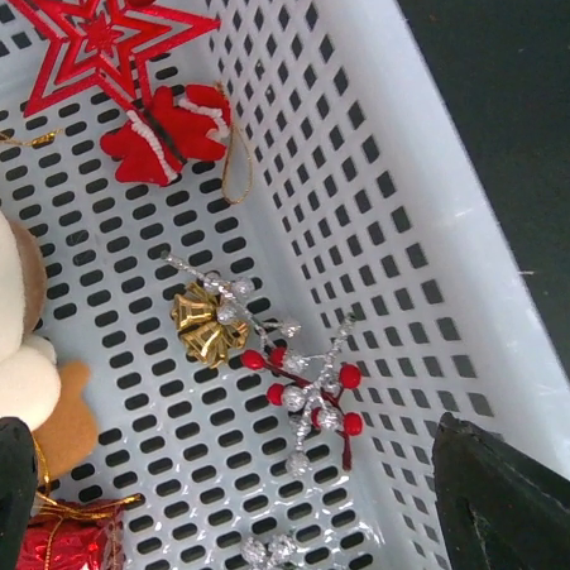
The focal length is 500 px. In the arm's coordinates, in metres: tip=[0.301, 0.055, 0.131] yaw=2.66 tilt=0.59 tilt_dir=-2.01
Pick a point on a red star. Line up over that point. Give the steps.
Red star: pixel (85, 34)
Where the gripper would land: (245, 393)
Gap right in the image ≈ -0.064 m
Gap up in the image ≈ 0.142 m
Image right, in the arm's axes = (cos(yaw), sin(yaw)) = (cos(2.66), sin(2.66)) = (-0.886, 0.463)
Image up, in the arm's axes = (-sin(yaw), cos(yaw)) = (-0.463, -0.886)
Move = gap right × image right + gap up × image up = -0.064 × (-0.886, 0.463) + 0.142 × (-0.463, -0.886) = (-0.009, -0.155) m
New position = tip + move = (0.301, 0.055) + (-0.009, -0.155) = (0.292, -0.100) m
Length of the move = √((-0.009)² + (-0.155)²) = 0.155 m
Lined up before moving (within 0.02 m)? 0.155 ≥ 0.02, so no
